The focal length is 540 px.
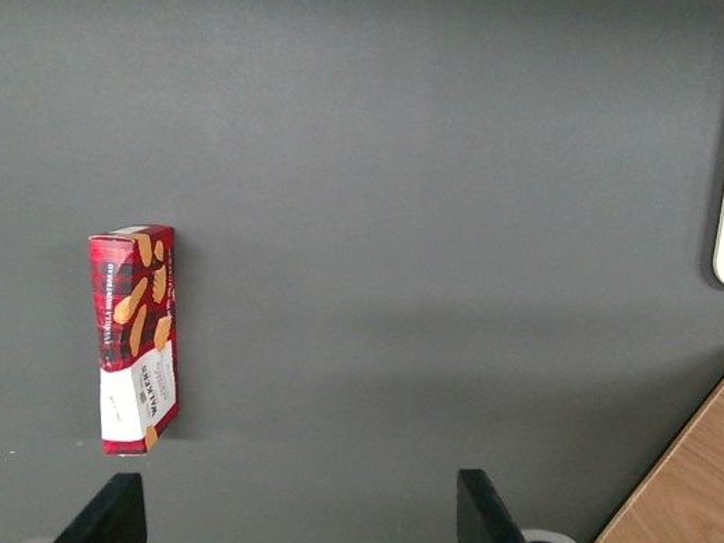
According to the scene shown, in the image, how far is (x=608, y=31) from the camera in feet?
1.710

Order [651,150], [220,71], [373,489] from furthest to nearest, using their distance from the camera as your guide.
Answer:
[373,489] > [651,150] > [220,71]

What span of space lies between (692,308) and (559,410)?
17.4cm

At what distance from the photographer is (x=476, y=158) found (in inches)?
21.06

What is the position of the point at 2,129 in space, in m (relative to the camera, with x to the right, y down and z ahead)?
(-0.342, -0.135, 0.499)

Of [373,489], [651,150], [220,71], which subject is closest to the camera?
[220,71]

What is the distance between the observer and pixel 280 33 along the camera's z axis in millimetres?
502

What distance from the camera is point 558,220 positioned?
1.810ft

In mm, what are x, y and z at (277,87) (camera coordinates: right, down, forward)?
(-80, -171, 510)

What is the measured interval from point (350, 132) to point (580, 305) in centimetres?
29.6

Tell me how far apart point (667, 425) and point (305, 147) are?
496 millimetres

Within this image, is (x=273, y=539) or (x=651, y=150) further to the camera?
(x=273, y=539)

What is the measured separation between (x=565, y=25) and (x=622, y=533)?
1.703 feet

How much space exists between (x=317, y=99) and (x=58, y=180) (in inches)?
10.32

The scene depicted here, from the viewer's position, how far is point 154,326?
19.41 inches

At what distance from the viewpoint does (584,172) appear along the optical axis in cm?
54.4

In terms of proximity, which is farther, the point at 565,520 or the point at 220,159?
the point at 565,520

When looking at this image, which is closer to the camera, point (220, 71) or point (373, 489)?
point (220, 71)

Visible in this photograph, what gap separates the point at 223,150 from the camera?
517 millimetres

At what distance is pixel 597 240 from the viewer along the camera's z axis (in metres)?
0.559

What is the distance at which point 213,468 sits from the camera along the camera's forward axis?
576 millimetres

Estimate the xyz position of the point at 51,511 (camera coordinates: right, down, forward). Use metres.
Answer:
(-0.354, 0.274, 0.578)

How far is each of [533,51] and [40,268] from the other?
1.710 feet
